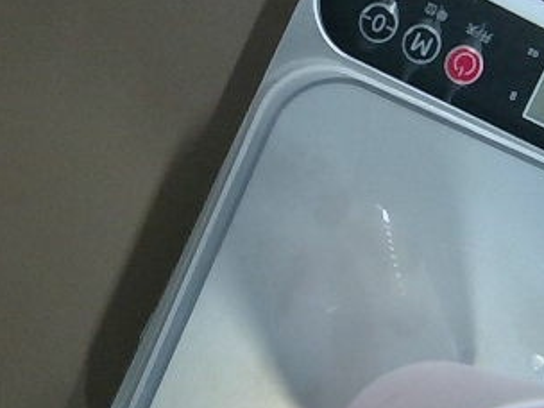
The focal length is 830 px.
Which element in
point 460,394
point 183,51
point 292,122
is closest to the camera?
point 460,394

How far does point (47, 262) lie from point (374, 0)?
0.431 feet

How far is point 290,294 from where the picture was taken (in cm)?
24.5

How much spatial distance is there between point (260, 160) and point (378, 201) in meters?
0.037

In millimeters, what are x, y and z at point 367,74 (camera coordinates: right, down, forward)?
(29, -39, 247)

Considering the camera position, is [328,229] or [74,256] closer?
[328,229]

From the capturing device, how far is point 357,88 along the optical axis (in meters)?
0.235

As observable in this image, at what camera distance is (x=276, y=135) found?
23.6 centimetres

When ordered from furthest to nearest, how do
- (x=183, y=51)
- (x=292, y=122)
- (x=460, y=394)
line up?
(x=183, y=51) > (x=292, y=122) > (x=460, y=394)

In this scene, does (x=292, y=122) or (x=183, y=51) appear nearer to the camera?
(x=292, y=122)

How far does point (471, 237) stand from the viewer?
0.812 ft

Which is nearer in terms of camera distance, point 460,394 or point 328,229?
point 460,394

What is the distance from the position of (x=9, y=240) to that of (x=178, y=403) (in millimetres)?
75

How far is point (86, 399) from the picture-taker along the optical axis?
0.278 m

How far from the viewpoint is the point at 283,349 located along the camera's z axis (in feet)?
0.813

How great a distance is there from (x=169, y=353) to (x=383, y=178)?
80 millimetres

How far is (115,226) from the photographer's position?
0.268m

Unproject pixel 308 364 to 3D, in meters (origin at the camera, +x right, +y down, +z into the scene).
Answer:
(0.011, 0.047, 0.249)

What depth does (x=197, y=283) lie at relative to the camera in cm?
24.2

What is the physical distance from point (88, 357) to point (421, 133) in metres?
0.129

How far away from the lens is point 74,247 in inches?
10.56

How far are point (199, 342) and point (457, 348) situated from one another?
77mm

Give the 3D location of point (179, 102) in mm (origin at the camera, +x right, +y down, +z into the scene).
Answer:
(-29, -32, 263)
